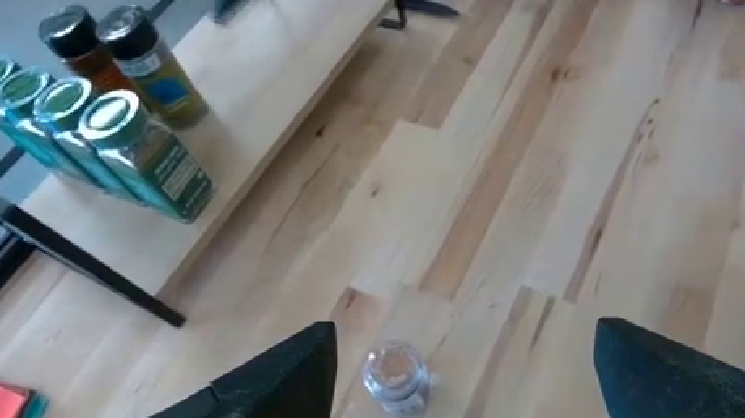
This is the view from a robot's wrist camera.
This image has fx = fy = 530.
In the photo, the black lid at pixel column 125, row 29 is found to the left of the gripper.
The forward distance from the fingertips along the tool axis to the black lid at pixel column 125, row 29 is 345mm.
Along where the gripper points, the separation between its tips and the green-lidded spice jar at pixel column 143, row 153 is 279mm.
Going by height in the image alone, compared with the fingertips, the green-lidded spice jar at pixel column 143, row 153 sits higher.
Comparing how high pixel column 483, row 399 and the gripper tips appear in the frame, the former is lower.
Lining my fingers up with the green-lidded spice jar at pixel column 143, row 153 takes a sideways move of 204mm to the left.
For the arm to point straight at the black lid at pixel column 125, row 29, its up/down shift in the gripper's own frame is 81mm up.
